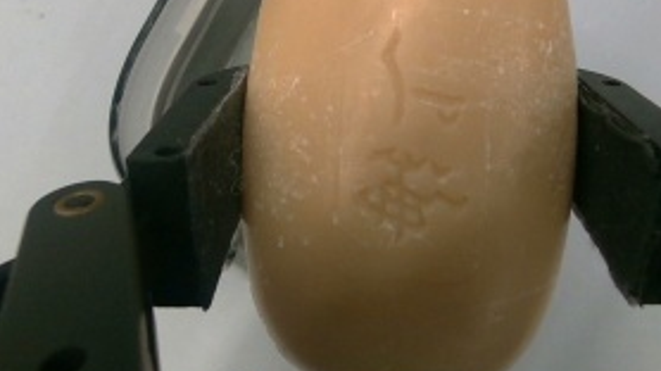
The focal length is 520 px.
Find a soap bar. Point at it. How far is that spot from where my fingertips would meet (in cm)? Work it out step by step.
Where the fingertips would meet: at (394, 94), depth: about 10.8 cm
Soap bar: at (410, 101), depth: about 7.8 cm
Ahead = object depth - fingertip depth = 7.8 - 10.8 = -3.0 cm
Right of the fingertips: about 0.1 cm
Down from the fingertips: about 0.2 cm
Straight-line distance = sqrt(ahead^2 + right^2 + down^2) = sqrt((-3.0)^2 + 0.1^2 + 0.2^2) = 3.0 cm
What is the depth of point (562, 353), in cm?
17.4
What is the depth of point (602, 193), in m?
0.088
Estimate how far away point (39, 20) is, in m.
0.189
